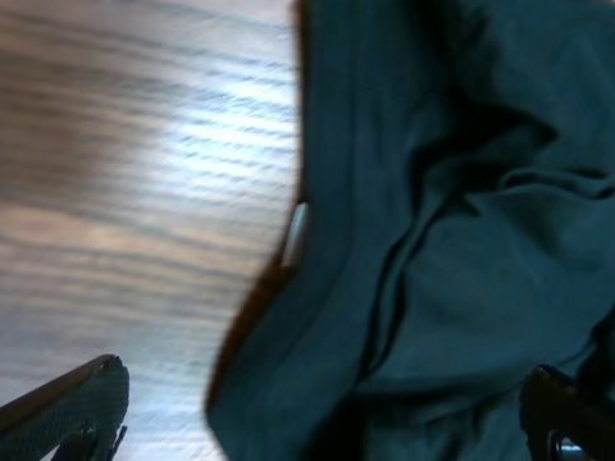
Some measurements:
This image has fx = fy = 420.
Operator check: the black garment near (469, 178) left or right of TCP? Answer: Right.
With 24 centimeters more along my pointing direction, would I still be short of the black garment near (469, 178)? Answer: No
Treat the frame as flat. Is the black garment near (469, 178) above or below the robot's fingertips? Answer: Above.
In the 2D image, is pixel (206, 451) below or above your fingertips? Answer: Below.
